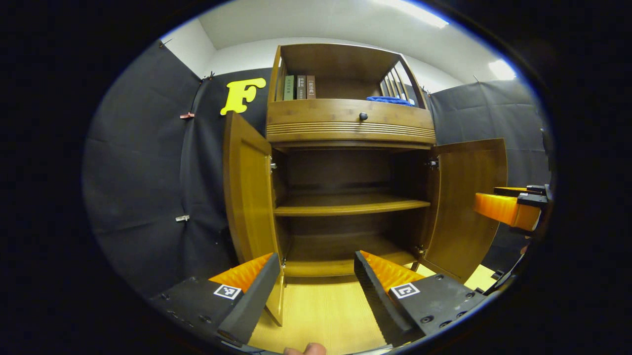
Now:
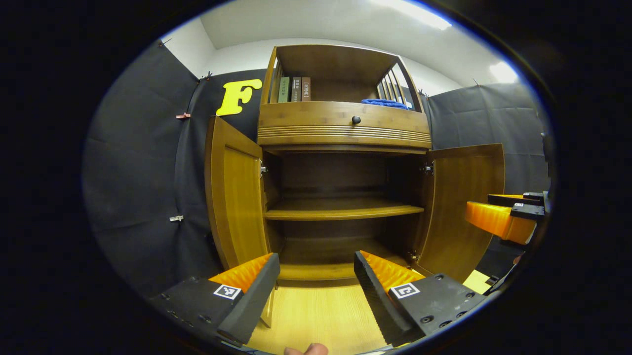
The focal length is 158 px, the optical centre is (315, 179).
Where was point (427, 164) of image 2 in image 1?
[432, 159]
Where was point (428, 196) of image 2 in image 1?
[434, 191]
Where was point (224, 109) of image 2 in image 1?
[228, 108]
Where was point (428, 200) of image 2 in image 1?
[434, 194]
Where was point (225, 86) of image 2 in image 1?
[228, 85]
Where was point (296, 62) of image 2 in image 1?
[299, 61]
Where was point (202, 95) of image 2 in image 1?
[205, 94]
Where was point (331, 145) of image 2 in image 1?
[339, 141]
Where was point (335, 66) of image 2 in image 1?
[339, 64]
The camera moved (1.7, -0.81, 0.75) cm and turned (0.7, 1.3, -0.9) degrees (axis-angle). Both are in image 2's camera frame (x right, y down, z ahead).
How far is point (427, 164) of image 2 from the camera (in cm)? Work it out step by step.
Match in image 1: (432, 159)
Lens distortion: too large to triangulate
Estimated depth ≈ 43.8 cm
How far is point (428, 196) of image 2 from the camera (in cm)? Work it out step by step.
Match in image 1: (434, 191)
Lens distortion: too large to triangulate
Estimated depth ≈ 43.3 cm
